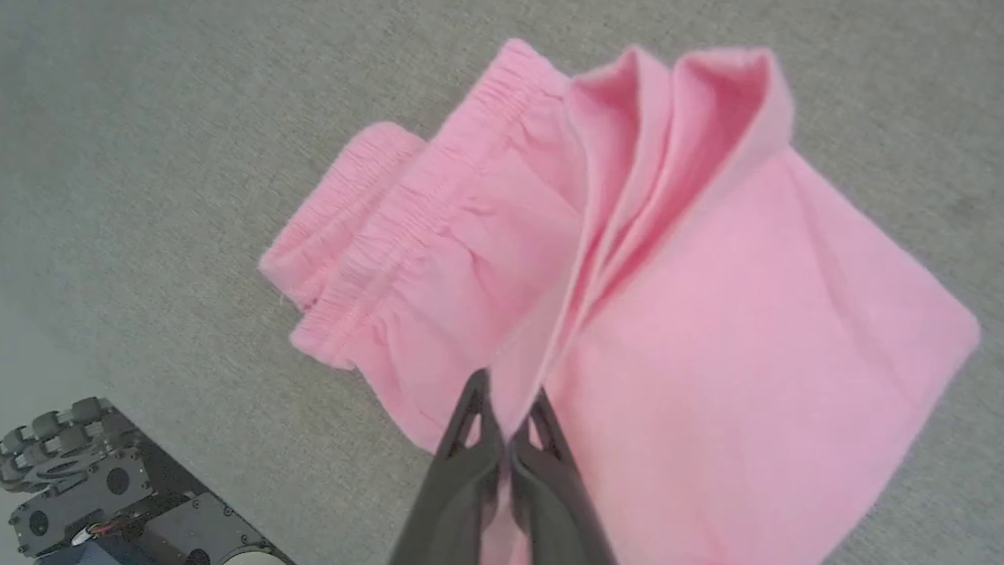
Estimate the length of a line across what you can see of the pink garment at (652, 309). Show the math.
Physical size ≈ 18.0 cm
Edges: (447, 121), (868, 507)
Size in the image = √((868 - 447)² + (507 - 121)²) = 571 px
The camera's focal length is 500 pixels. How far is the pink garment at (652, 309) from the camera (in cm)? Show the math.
Depth = focal length × physical size / size in the image = 500 × 18.0 / 571 = 15.8 cm
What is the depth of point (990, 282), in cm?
15.3
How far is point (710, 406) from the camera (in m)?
0.145
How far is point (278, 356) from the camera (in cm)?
19.7
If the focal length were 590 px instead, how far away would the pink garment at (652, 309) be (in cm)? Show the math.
Depth = focal length × physical size / size in the image = 590 × 18.0 / 571 = 18.6 cm
